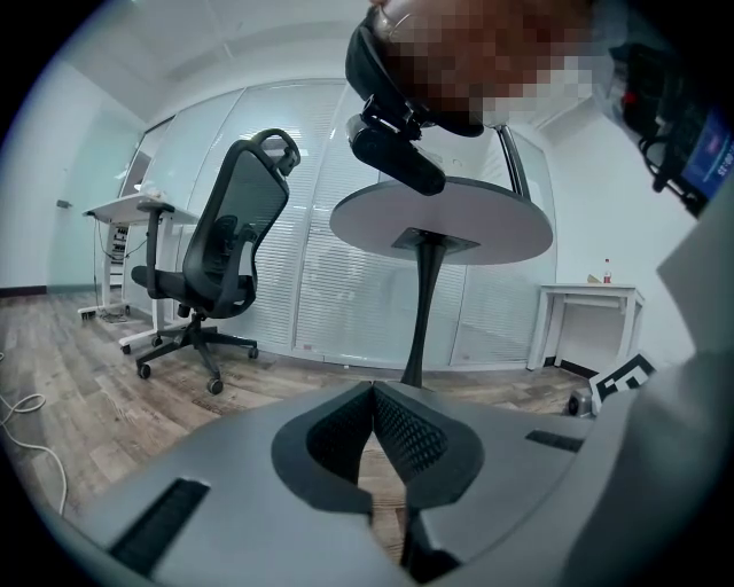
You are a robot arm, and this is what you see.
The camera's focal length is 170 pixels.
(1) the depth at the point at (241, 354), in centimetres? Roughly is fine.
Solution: 87
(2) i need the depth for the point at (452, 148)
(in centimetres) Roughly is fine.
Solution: 59
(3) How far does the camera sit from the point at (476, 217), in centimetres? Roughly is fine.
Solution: 35
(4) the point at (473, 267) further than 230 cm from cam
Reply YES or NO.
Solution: NO
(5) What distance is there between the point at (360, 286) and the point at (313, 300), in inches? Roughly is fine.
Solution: 12
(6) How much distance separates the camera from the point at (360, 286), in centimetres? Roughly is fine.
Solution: 104
